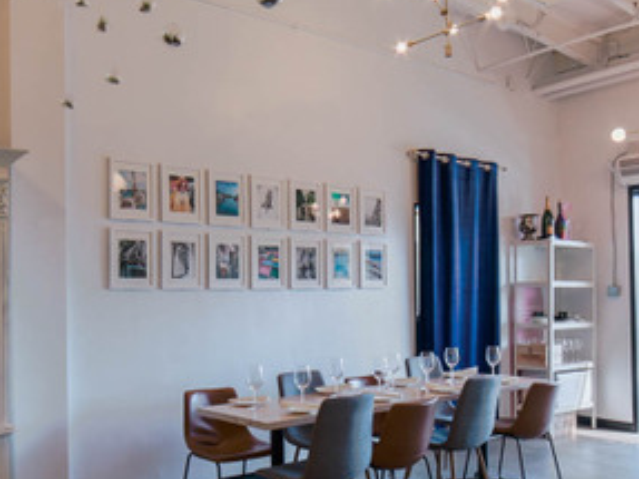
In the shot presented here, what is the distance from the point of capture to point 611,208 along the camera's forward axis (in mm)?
7994

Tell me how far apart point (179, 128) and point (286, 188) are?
1072 mm

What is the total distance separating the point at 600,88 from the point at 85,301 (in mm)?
6374

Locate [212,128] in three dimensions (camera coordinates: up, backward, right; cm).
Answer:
(85, -533, -86)

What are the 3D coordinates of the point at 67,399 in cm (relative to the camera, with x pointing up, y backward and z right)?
(-106, -429, -167)

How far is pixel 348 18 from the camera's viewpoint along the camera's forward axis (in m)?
6.39

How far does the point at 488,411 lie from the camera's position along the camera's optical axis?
4624 millimetres

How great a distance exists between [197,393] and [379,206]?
281 cm

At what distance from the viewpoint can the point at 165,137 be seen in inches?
199

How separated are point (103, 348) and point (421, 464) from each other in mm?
3225

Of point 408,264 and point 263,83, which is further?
point 408,264

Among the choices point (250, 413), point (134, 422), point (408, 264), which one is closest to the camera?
point (250, 413)

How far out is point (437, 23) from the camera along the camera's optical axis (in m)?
7.31

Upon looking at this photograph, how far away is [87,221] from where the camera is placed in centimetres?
463

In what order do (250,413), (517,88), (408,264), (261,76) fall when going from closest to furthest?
(250,413)
(261,76)
(408,264)
(517,88)

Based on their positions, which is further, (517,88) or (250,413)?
(517,88)

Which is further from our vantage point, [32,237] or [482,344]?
[482,344]

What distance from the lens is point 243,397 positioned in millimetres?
4732

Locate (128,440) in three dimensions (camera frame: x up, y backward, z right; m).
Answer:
(-1.44, -4.66, -1.38)

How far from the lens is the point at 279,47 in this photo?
581 cm

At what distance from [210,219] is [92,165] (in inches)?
39.0

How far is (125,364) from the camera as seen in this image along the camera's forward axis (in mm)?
4716

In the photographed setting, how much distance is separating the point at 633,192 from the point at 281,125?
432 centimetres
